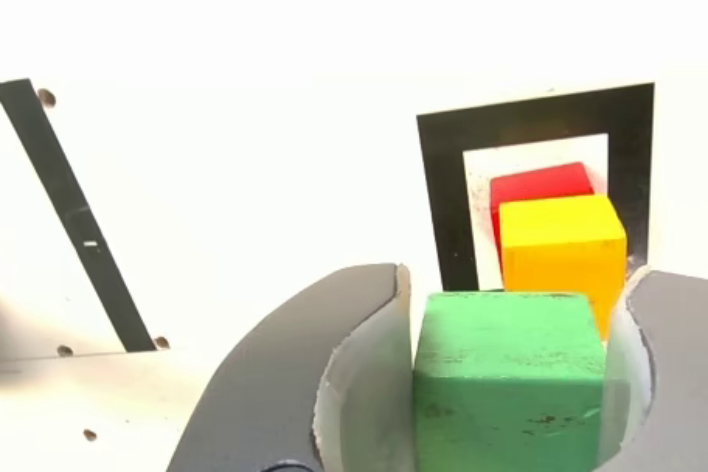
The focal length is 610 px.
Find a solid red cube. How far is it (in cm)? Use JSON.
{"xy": [565, 179], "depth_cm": 25.2}
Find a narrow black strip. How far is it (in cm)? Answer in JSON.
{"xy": [17, 97], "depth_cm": 27.7}
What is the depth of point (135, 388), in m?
0.366
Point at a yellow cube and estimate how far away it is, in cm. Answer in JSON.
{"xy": [565, 241], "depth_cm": 19.8}
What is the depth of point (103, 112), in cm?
27.6
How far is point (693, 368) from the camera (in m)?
0.076
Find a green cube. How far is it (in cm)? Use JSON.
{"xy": [486, 381], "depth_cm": 11.5}
